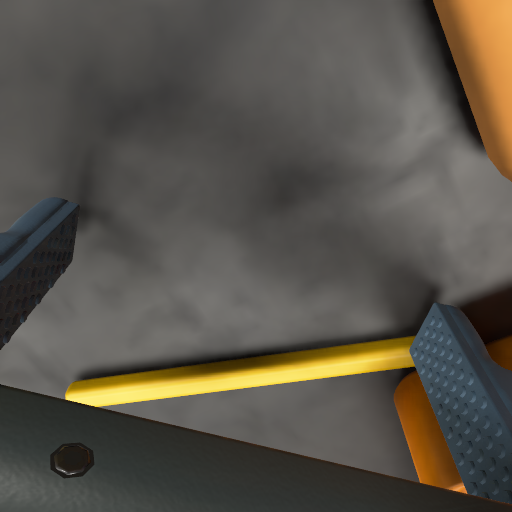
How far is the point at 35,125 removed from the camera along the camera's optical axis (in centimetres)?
14.2

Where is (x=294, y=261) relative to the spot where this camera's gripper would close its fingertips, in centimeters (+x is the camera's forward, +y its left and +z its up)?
(0.7, -1.3, 0.6)

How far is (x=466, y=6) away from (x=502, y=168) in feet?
0.136

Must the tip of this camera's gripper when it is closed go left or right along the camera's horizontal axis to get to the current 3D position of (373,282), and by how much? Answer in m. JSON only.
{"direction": "right", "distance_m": 0.039}

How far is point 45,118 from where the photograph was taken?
14.1 centimetres

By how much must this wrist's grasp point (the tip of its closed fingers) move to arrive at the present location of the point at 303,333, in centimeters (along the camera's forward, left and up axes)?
(1.9, -1.7, -1.9)

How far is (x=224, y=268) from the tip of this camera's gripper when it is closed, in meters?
0.014

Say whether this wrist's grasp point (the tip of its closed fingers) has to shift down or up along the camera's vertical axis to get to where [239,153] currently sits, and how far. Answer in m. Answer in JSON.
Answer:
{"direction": "up", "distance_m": 0.038}

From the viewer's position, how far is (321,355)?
16.8 centimetres

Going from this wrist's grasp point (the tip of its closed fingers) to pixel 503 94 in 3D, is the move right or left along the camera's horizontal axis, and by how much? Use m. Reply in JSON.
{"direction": "right", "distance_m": 0.054}

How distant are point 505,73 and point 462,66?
0.014 meters

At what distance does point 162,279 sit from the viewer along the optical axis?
16.3 centimetres

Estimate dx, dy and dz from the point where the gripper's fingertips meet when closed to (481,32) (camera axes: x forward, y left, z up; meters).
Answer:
(-0.050, -0.047, 0.054)

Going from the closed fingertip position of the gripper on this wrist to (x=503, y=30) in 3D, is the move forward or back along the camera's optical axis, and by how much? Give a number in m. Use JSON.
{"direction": "back", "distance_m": 0.053}

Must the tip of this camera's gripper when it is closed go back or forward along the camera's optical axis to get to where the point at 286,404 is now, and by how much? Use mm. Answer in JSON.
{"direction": "forward", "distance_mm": 33}

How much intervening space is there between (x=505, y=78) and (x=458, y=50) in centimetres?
1.4

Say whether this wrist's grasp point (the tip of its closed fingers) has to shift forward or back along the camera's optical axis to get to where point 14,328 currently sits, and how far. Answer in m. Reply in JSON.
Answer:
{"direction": "back", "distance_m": 0.037}

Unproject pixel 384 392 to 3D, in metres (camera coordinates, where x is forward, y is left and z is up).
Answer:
(0.182, -0.048, -0.051)

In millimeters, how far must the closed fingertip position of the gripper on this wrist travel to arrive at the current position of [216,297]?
20

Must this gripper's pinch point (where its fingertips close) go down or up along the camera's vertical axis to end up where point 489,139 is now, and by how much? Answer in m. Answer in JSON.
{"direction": "up", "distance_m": 0.037}
